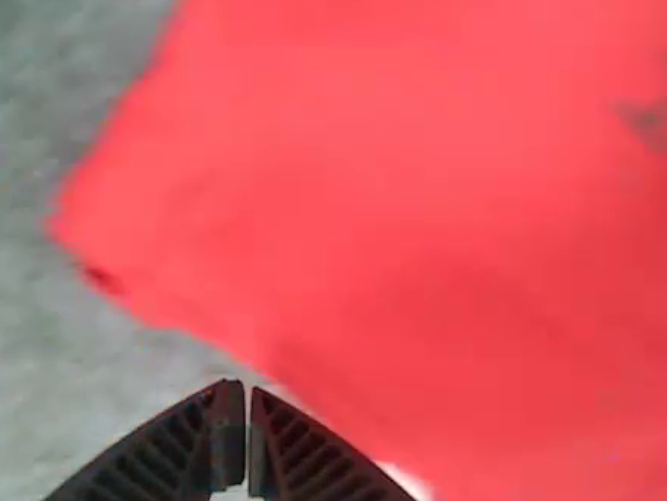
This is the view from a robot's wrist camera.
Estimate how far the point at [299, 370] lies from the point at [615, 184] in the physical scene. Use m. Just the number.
0.09
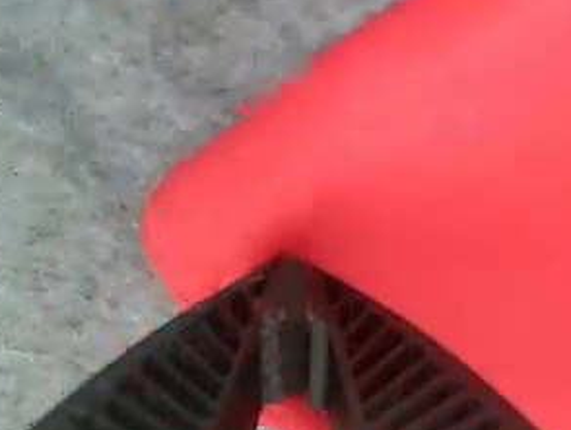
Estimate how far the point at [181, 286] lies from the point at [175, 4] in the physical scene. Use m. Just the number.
0.05
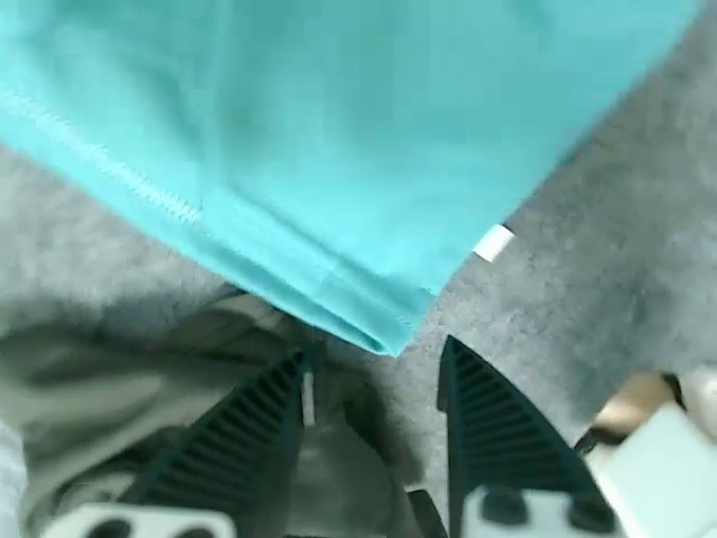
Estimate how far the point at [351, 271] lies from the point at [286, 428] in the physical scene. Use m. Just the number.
0.10
